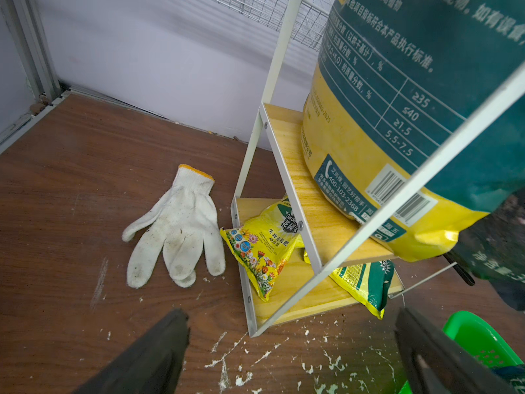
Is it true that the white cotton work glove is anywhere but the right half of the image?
yes
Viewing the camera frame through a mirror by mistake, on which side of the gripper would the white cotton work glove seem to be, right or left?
right
